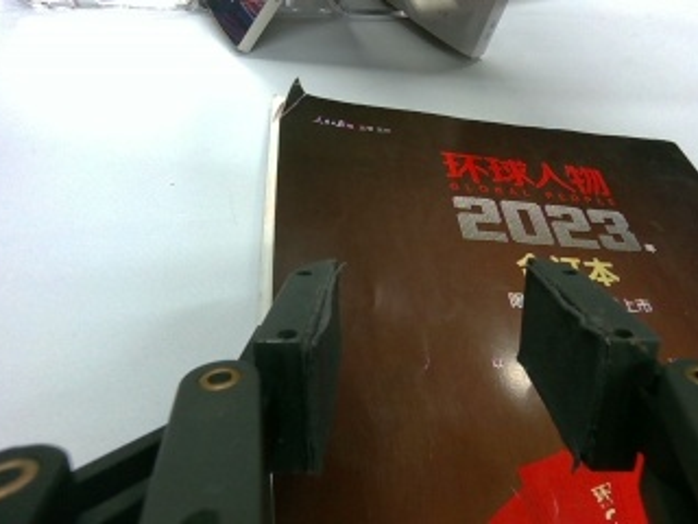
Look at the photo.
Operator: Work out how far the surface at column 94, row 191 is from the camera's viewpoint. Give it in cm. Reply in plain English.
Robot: Its depth is about 16.5 cm.
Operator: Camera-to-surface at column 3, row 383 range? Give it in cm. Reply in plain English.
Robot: Close to 12.1 cm.
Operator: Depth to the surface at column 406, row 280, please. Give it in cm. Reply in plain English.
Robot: Close to 15.4 cm.
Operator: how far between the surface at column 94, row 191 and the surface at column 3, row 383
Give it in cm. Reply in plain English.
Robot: Around 6.9 cm, point to point.
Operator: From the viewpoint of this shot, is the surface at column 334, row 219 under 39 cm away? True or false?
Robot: True.
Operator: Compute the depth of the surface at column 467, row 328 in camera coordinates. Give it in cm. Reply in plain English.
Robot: It's 14.5 cm away.
